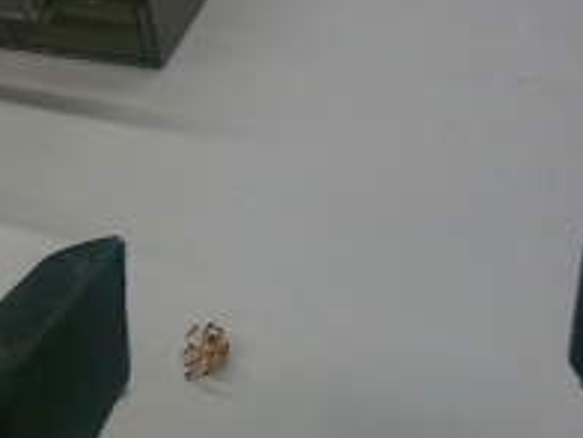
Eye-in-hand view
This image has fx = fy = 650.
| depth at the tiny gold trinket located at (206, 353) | 21.6 cm |
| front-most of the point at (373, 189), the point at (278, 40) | the point at (373, 189) |
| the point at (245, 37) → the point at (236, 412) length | 21.2 cm |
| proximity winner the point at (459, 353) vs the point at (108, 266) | the point at (108, 266) |
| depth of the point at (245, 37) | 34.5 cm |
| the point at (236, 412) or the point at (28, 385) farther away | the point at (236, 412) |
